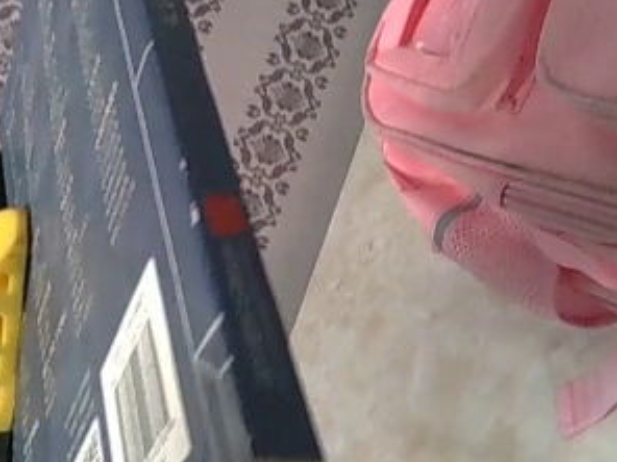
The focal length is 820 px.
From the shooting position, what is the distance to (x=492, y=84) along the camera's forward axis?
0.333m

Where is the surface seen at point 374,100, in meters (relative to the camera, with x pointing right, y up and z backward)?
(0.036, 0.073, -0.464)

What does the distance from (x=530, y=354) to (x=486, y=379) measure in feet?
0.111

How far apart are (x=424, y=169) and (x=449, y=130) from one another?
0.058m

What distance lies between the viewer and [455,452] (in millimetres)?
458

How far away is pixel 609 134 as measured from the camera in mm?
283

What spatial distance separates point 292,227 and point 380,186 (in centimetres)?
14.2

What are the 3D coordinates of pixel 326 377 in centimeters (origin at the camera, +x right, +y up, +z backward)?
(1.3, -11.4, -65.2)

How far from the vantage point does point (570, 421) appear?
15.28 inches

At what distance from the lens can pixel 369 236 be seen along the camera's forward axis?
68.2cm

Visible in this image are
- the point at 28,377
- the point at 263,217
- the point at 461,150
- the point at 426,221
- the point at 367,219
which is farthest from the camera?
the point at 263,217

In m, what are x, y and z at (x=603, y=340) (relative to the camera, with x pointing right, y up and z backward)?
(0.132, -0.049, -0.391)

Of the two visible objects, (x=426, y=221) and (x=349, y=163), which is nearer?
(x=426, y=221)

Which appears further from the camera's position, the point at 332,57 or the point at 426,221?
the point at 332,57

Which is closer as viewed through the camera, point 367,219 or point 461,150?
point 461,150

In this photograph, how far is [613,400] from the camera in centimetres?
36.8

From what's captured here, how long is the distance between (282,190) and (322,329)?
0.178 meters

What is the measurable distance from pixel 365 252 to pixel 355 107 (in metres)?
0.231

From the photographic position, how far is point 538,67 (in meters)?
0.301

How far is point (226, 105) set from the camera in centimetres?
80.9

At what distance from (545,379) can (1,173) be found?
274 millimetres

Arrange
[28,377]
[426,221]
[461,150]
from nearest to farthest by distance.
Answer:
1. [28,377]
2. [461,150]
3. [426,221]

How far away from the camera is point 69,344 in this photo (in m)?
0.146
